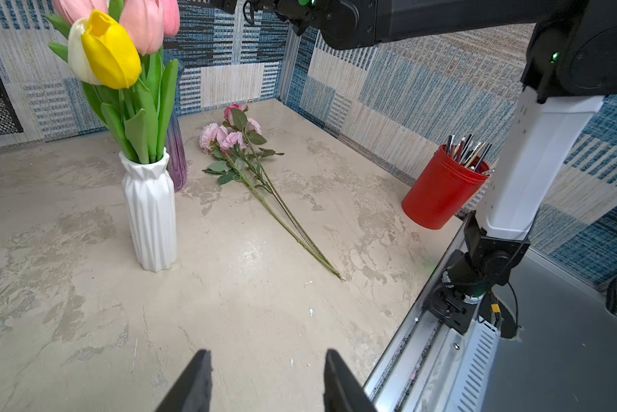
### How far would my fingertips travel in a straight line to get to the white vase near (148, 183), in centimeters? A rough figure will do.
~26 cm

